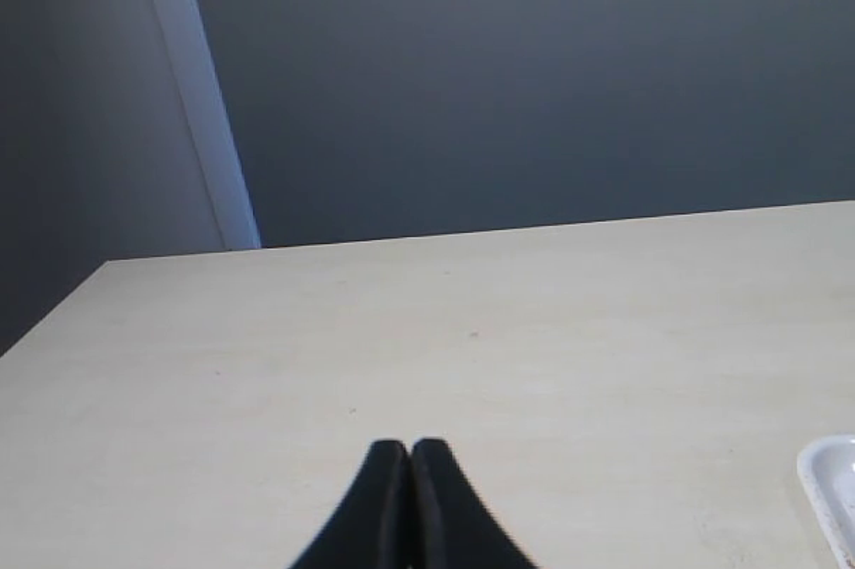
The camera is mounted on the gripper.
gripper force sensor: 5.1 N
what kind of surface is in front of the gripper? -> it's a flat, pale tabletop that looks like light wood.
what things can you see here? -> a pale tabletop, part of a white tray, dark gripper fingers, a grey wall
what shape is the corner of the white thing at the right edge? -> it's rounded.
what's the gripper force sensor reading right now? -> it's reading 5.1 N.
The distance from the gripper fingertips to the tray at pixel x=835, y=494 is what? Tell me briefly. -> Measured at the fingertips, my distance to the tray at pixel x=835, y=494 is 32.7 centimetres.
